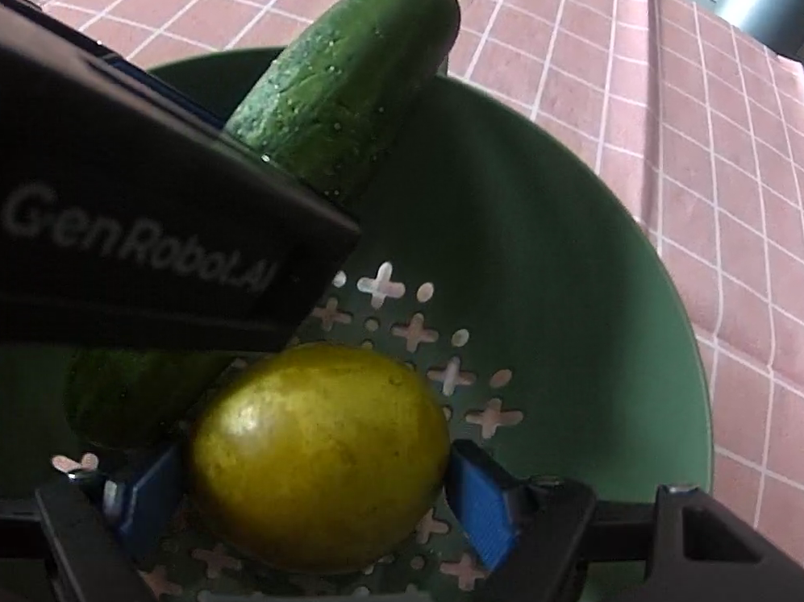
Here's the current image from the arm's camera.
Suppose the lemon gets carried past the green colander to its far side. Would it go right or left across the image? -> Right
If x-coordinates increased from the right edge toward the left edge, would the lemon have a higher x-coordinate than the green colander? -> Yes
Reading the image line by line, starting at the top like a page of text, which of the green colander or the lemon comes later? -> The lemon
